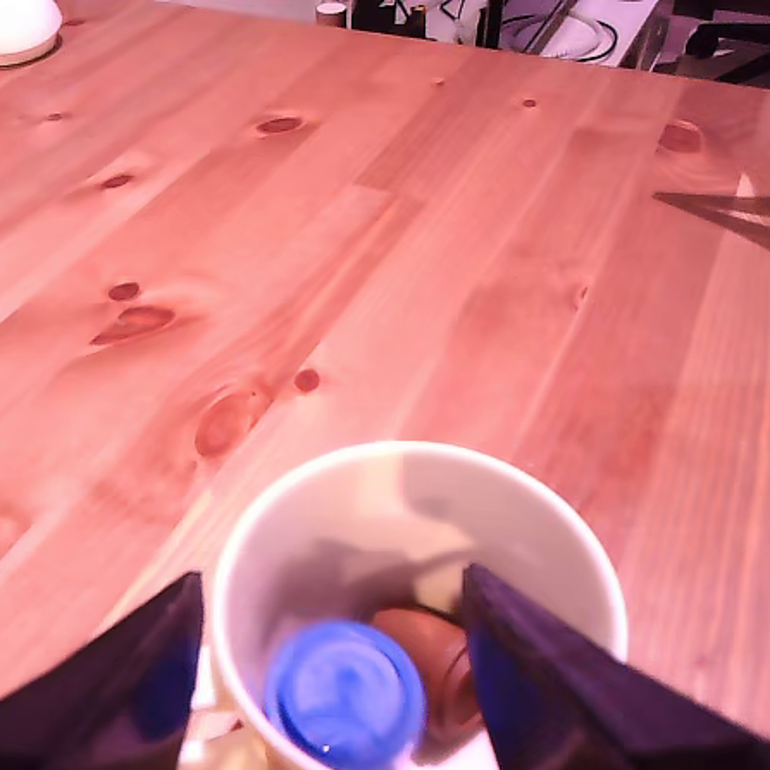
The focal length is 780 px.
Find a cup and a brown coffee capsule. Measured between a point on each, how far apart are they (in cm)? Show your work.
Cup: at (374, 526), depth ≈ 20.0 cm
Brown coffee capsule: at (433, 641), depth ≈ 21.4 cm
Difference in the image plane ≈ 3.8 cm
Depth difference = 21.4 - 20.0 = 1.4 cm
Total distance = sqrt(difference in the image plane^2 + depth difference^2) = sqrt(3.8^2 + 1.4^2) = 4.0 cm
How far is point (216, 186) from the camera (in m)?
0.43
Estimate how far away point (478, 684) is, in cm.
11.6
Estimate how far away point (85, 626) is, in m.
0.25
